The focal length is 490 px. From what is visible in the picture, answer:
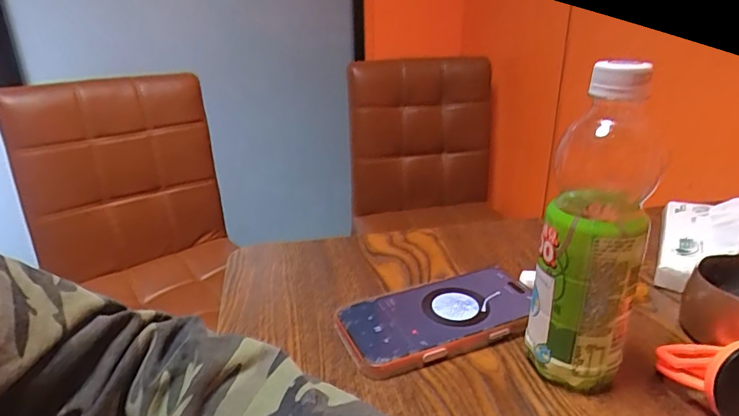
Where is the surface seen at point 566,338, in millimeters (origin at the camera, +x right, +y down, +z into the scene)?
(128, 85, 315)

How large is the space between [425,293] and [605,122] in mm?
209

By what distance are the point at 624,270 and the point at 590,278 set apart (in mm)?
19

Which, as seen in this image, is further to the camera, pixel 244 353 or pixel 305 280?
pixel 305 280

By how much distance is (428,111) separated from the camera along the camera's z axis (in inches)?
52.48

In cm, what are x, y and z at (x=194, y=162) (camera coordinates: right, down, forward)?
(-40.5, -10.6, 112.8)

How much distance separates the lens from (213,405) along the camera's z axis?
255 mm

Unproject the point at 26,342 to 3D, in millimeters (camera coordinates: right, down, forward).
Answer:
(-167, 66, 237)

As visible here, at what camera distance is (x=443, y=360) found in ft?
1.171

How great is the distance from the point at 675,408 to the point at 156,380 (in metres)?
0.319

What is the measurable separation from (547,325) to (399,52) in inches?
54.03

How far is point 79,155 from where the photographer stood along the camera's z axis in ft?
3.313

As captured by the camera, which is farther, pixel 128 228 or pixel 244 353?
pixel 128 228

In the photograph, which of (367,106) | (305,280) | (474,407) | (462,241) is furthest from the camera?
(367,106)

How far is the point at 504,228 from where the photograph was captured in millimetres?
554

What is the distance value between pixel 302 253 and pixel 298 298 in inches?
3.28

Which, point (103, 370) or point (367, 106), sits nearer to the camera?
point (103, 370)

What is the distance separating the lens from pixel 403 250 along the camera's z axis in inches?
20.27

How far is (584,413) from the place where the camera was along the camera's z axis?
0.309 meters

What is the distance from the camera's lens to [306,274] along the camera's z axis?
472 mm

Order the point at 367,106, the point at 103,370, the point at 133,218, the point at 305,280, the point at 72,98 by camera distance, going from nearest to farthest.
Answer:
the point at 103,370
the point at 305,280
the point at 72,98
the point at 133,218
the point at 367,106

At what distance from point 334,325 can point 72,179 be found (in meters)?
0.857

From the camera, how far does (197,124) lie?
1109 millimetres
